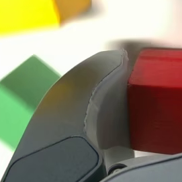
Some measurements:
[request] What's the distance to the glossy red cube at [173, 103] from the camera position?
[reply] It's 11.2 cm away.
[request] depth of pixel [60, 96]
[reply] Pixel [60, 96] sits about 9.4 cm away.
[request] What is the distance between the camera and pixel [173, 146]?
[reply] Roughly 12.4 cm.
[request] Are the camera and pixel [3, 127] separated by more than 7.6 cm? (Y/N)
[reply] Y
